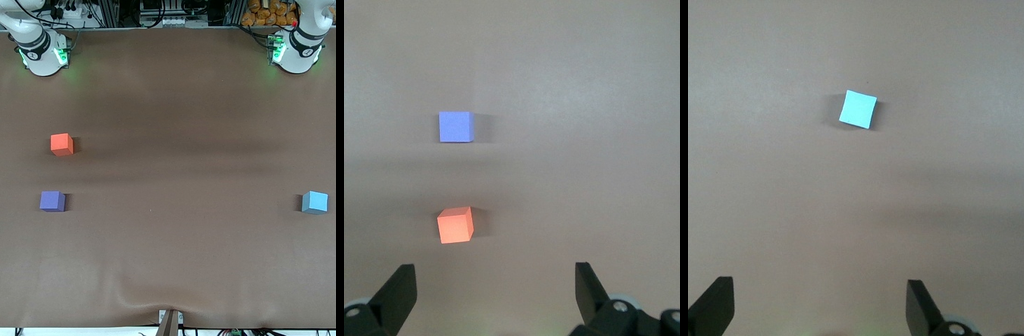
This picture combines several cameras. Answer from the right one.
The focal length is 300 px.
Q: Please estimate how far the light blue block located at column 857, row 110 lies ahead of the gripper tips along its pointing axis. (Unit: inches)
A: 16.1 in
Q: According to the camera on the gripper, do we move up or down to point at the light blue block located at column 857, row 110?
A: up
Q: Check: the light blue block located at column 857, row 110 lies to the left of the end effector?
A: no
